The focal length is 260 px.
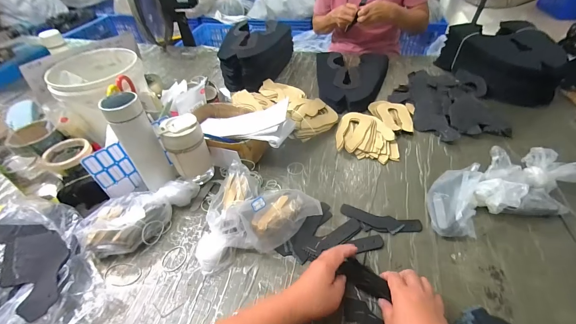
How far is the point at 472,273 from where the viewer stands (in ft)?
1.44

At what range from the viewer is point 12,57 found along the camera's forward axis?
107.4 centimetres

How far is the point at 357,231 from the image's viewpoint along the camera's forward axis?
51.2 centimetres

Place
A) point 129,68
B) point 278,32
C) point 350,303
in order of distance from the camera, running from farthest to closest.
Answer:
point 278,32
point 129,68
point 350,303

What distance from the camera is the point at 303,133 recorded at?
0.67 m

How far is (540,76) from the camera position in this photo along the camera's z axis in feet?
2.15

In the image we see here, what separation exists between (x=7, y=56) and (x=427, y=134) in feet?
5.13

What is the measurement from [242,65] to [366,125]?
43.0 centimetres

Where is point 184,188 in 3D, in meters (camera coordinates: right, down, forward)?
(-0.216, 0.055, 0.548)

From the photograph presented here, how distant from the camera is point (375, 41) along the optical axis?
104.3 cm

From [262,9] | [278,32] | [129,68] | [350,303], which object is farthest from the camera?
[262,9]

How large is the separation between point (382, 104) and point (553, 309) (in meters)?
0.57

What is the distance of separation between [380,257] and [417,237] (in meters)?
0.09

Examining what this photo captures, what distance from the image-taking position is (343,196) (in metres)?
0.57

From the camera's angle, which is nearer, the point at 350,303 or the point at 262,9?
the point at 350,303

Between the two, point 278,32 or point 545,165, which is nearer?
point 545,165

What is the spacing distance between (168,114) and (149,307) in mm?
419

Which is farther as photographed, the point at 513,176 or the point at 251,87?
the point at 251,87

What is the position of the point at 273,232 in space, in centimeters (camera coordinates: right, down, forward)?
(-2.7, 13.2, 49.4)

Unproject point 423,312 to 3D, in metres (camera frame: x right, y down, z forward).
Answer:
(0.173, 0.193, 0.334)

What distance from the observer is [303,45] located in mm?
1402

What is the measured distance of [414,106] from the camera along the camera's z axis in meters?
0.75

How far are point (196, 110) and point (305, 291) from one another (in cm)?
52.5
